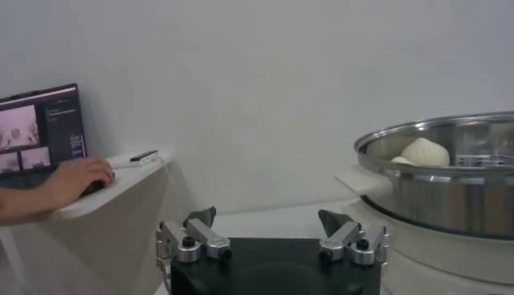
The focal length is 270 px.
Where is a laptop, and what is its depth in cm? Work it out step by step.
Position in the image: (41, 127)
Endpoints: (32, 92), (45, 175)
Size in pixels = √((45 − 32)² + (175 − 92)²) = 84 px
Real size ≈ 24.1 cm
Distance = focal length × real size ÷ size in pixels = 270 × 24.1 ÷ 84 = 77.5 cm
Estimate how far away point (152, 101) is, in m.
0.735
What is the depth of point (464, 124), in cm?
43.9
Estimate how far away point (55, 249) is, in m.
0.899
